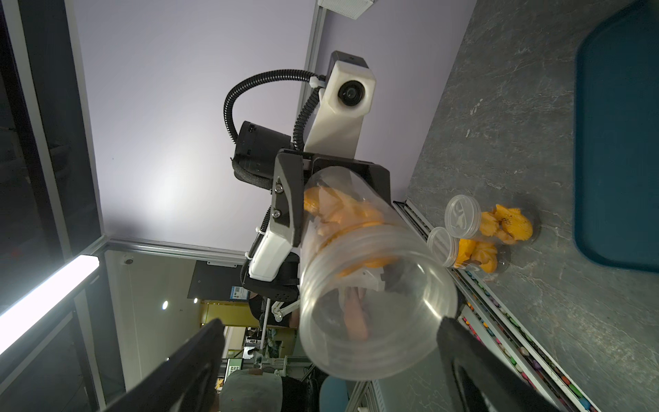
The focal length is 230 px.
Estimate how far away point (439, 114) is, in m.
0.646
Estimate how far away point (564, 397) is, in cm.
31.2
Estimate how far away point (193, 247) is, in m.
0.776
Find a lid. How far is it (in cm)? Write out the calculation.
Position in the image: (461, 216)
Edges: (444, 216), (480, 216)
Span in pixels = 480 - 444 = 36 px
Physical span: about 5.6 cm
Depth = focal length * physical span / span in pixels = 230 * 5.6 / 36 = 35.8 cm
